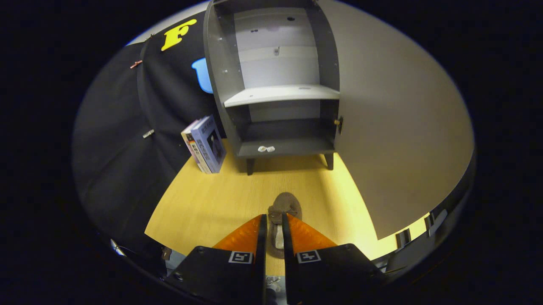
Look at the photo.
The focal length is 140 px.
Q1. I want to know how far the spot at pixel (341,224) is from the camera. Reply in plain English.
A1. The estimated depth of the spot at pixel (341,224) from the camera is 13.1 inches.

Q2. distance camera the spot at pixel (285,148)
Reply in plain English.
A2. The distance from the camera to the spot at pixel (285,148) comes out to 18.5 inches.

Q3. Is the separation between the spot at pixel (237,67) and the camera under 9 inches? Return a boolean.
A3. False

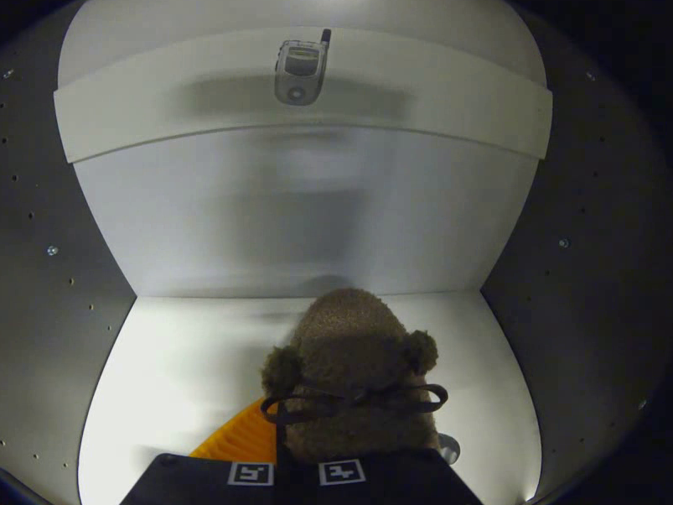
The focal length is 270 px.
Q4. I want to know how far the flip phone seen at (301,71) is from the camera. Reply in plain English.
A4. The estimated depth of the flip phone seen at (301,71) from the camera is 4.4 inches.

Q5. distance camera the spot at pixel (122,123)
Reply in plain English.
A5. The distance from the camera to the spot at pixel (122,123) comes out to 4.3 inches.

Q6. Is the separation between the spot at pixel (65,233) and the camera under 9 inches? Return a boolean.
A6. True

